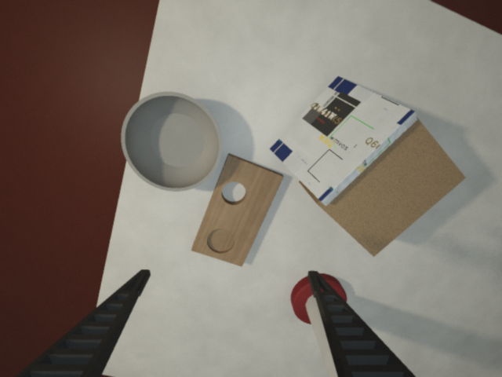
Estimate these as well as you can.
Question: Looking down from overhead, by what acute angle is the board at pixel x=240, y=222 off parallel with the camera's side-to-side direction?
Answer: 67°

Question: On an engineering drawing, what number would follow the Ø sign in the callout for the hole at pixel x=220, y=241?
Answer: 1.6 inches

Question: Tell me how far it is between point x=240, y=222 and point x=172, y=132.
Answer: 6.1 inches

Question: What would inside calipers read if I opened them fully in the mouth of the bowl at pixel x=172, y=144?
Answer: 4.4 inches

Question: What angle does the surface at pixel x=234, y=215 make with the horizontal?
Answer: 0°

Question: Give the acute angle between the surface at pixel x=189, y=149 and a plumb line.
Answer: 90°

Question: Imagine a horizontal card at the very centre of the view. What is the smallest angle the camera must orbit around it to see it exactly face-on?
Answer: 18°

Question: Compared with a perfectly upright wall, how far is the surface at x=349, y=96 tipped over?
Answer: 32°

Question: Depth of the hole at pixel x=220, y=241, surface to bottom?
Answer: 0.2 inches

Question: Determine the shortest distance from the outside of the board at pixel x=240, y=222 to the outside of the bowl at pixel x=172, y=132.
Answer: 0.5 inches

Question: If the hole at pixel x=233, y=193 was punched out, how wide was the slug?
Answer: 1.3 inches

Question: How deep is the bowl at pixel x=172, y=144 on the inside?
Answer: 1.2 inches

